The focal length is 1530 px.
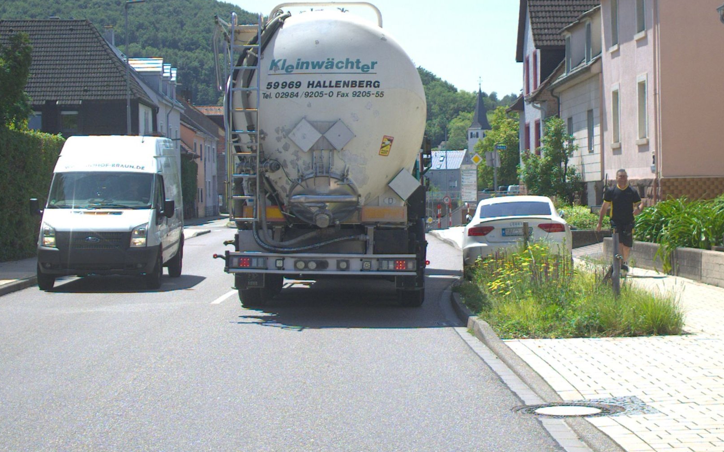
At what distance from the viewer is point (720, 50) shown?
39055 millimetres

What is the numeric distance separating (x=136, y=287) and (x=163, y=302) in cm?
336

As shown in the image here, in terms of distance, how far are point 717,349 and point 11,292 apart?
12411mm

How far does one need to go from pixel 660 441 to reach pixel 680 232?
1626 centimetres

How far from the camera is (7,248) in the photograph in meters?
31.0

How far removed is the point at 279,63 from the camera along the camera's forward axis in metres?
18.2

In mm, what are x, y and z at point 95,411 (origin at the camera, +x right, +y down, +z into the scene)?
(-1872, 1295, 10770)

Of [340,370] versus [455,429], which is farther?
[340,370]

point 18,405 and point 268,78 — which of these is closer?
point 18,405

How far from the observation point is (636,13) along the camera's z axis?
144ft

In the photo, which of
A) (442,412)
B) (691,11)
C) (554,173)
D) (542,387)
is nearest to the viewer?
(442,412)

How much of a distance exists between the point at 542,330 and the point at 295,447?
6723 mm

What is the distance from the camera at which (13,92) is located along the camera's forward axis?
1234 inches

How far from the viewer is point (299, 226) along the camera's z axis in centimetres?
1858

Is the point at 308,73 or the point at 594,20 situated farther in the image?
the point at 594,20

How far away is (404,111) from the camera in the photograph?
18.2 meters

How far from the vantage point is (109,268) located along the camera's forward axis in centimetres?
2470

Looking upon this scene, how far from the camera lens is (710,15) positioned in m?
39.0

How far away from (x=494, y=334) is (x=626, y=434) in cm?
630

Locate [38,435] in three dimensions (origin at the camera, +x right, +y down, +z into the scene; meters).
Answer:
(-2.03, 1.31, 9.65)

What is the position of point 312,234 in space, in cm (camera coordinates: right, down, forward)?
(-61, 10, 1874)

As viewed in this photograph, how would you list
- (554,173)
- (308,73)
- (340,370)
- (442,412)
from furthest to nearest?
(554,173)
(308,73)
(340,370)
(442,412)

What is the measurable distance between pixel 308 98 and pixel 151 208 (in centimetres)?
772
